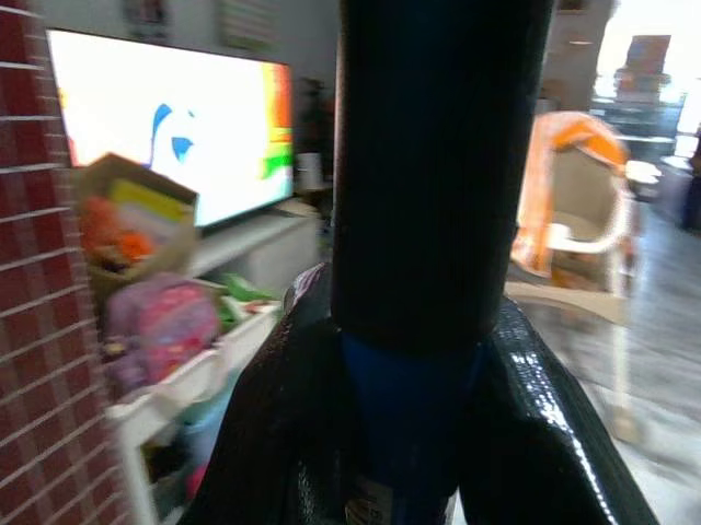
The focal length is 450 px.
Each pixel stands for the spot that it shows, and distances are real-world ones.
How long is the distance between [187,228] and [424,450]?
1072 mm

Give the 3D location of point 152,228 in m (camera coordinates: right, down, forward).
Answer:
(-0.476, -0.067, 1.053)

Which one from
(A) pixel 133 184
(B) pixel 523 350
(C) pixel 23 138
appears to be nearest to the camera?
(B) pixel 523 350

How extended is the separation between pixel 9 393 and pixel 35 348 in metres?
0.05

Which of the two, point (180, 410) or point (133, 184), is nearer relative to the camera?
point (180, 410)

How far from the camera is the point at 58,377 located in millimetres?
567

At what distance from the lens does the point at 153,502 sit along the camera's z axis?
95.9cm

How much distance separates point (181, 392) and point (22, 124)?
1.851ft

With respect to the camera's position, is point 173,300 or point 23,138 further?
point 173,300

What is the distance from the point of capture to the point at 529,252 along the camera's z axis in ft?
4.45

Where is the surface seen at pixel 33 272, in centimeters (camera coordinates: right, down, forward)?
(-37.4, 2.0, 51.6)

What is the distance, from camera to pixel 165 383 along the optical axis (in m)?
0.83

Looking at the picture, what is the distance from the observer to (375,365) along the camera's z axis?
0.06 m

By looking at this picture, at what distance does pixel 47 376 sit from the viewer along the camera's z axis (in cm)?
55.3

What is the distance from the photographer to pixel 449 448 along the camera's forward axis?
0.07 metres

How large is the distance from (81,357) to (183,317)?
0.29m

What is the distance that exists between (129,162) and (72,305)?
0.61 metres

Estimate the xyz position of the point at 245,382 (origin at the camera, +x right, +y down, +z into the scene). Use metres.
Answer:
(-0.015, 0.018, 0.062)

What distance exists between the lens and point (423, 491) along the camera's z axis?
71 millimetres

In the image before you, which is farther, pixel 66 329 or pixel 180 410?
pixel 180 410

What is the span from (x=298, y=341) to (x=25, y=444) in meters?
0.66

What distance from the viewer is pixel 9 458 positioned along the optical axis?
52.9 cm

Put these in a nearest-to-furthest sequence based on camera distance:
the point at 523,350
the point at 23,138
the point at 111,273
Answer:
the point at 523,350 < the point at 23,138 < the point at 111,273
